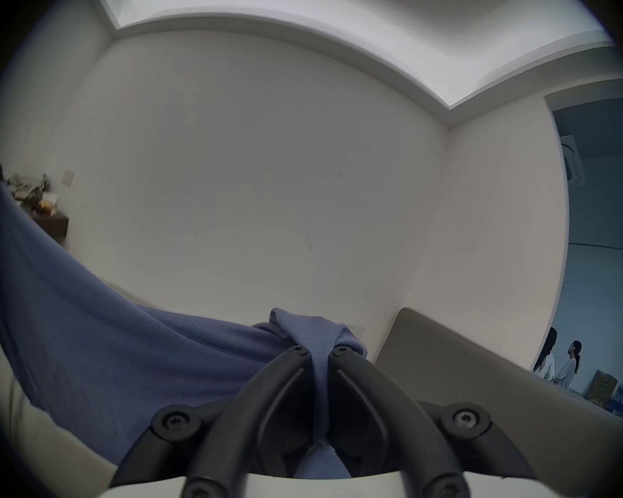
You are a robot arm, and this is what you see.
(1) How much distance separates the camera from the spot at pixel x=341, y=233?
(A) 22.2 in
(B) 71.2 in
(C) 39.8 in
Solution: C
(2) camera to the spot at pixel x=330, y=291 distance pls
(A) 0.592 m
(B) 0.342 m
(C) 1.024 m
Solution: C
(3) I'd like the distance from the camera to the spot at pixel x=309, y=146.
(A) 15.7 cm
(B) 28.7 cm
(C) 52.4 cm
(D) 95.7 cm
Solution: D
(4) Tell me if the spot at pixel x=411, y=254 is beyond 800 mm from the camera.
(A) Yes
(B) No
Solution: A
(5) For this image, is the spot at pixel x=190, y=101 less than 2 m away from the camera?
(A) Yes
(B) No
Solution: A
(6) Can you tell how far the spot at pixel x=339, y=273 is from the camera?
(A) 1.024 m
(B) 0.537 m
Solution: A
